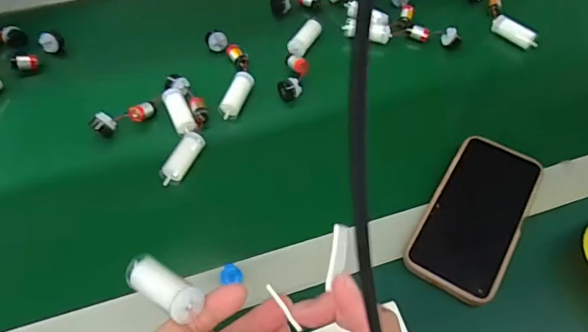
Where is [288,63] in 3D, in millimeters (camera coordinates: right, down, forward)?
(-6, -114, 543)

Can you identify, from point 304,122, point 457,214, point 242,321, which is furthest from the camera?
point 304,122

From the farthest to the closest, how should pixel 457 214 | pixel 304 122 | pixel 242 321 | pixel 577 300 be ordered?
pixel 304 122 > pixel 457 214 > pixel 577 300 > pixel 242 321

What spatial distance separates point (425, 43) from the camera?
0.595 metres

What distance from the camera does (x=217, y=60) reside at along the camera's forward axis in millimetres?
574

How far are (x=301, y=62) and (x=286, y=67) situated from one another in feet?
0.061

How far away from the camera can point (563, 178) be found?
46.0 cm

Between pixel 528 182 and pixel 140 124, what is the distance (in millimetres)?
384

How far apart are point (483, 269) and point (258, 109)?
0.895 feet

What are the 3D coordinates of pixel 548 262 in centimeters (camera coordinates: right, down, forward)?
(20.6, 7.8, 39.5)

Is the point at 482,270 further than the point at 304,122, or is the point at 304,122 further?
the point at 304,122

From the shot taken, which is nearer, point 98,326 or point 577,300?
point 577,300

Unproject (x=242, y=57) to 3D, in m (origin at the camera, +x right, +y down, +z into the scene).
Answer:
(-0.059, -0.123, 0.551)

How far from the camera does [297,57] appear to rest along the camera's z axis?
53.9cm

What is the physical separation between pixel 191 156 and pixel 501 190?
289 mm

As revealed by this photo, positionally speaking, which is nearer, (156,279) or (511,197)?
(156,279)

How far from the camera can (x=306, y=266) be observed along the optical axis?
401 mm

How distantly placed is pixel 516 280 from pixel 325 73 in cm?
29.2

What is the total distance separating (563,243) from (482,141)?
4.84 inches

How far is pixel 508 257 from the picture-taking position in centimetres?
40.4

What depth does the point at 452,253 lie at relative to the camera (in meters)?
0.409

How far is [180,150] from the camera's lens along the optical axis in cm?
46.4

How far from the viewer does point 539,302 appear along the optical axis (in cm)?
38.1
